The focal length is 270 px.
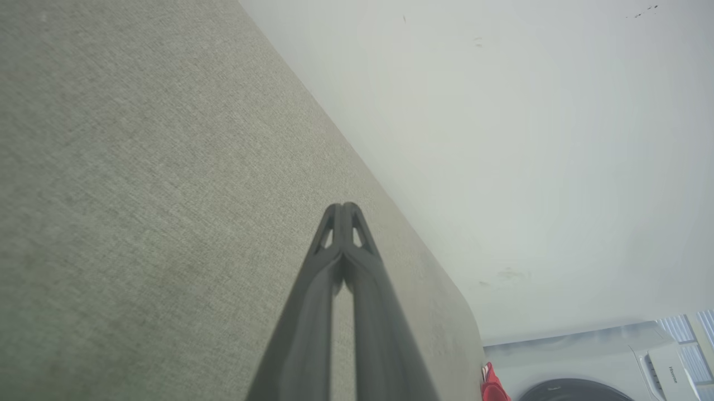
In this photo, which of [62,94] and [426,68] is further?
[426,68]

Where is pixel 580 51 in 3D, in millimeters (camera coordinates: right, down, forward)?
(412, -255, 483)

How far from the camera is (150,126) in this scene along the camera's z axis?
0.170 meters

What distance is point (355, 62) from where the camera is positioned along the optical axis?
0.539 m

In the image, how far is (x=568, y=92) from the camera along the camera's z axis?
1.735 feet

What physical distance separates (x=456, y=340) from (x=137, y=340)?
465 mm

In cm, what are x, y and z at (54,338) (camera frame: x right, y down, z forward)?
(-12.6, 6.2, 10.5)

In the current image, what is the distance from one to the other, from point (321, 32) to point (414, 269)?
1.506 feet

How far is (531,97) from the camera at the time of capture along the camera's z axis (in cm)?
54.3

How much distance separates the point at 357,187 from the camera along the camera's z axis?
0.380m

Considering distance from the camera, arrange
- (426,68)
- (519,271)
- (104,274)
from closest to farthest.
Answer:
(104,274) < (426,68) < (519,271)

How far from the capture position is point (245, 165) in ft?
0.729

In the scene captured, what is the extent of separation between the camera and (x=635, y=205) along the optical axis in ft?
2.191

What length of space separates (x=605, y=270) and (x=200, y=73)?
3.769 feet

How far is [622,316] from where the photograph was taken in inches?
37.93

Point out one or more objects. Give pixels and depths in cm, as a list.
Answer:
- garment [493, 387]: 49.6 cm
- grey woven cushion [140, 195]: 15.0 cm
- white washing machine [591, 356]: 100.6 cm

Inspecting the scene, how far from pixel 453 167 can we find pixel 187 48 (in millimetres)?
578

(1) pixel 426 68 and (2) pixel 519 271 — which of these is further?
(2) pixel 519 271
